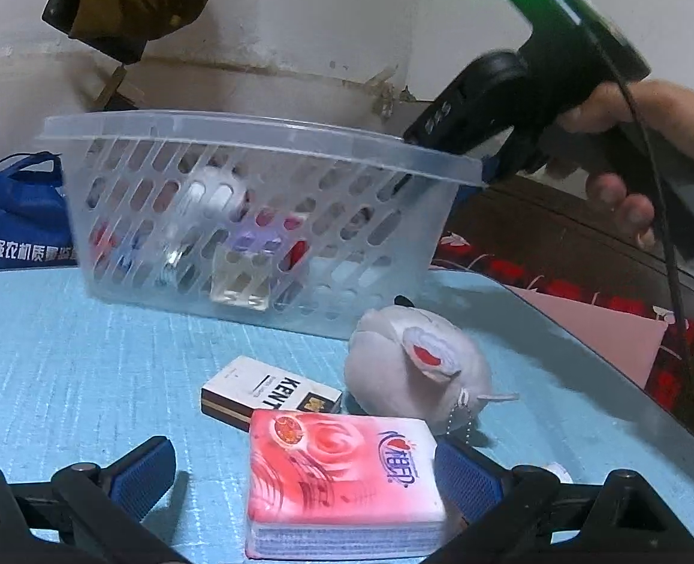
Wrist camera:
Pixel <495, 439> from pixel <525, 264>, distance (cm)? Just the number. 86.3
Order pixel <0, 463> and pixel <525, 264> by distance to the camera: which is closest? pixel <0, 463>
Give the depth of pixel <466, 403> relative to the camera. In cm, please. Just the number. 17.9
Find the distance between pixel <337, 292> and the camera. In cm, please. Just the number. 26.9
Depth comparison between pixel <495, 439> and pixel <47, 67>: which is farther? pixel <47, 67>
